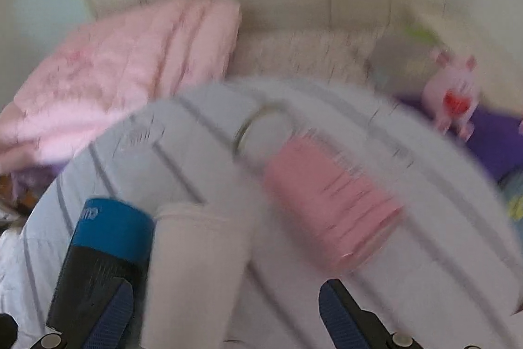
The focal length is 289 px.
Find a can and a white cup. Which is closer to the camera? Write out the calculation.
Can: at (100, 256), depth ≈ 18.2 cm
White cup: at (190, 280), depth ≈ 16.1 cm
Compare the depths: 16.1 < 18.2
Closer: white cup
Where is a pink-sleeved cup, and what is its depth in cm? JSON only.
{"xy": [318, 191], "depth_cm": 17.3}
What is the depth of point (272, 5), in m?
1.42
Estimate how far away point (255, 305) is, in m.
0.20
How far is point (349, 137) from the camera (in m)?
0.26
